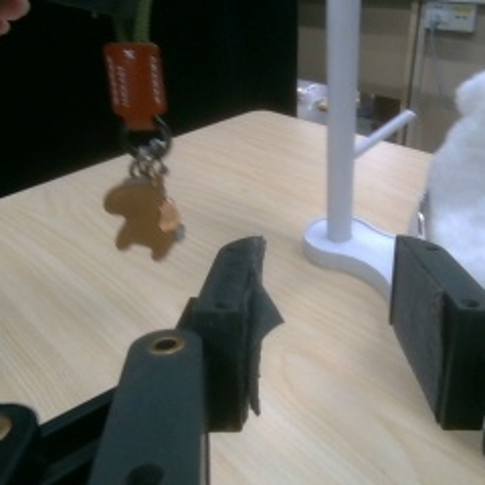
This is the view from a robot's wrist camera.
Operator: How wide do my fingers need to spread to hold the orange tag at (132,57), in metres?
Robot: I'd put it at 0.024 m.
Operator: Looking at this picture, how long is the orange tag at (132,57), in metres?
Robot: Somewhere around 0.040 m.
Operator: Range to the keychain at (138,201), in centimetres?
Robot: About 22.7 cm.
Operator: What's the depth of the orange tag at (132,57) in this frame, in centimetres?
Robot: It's about 20.2 cm away.
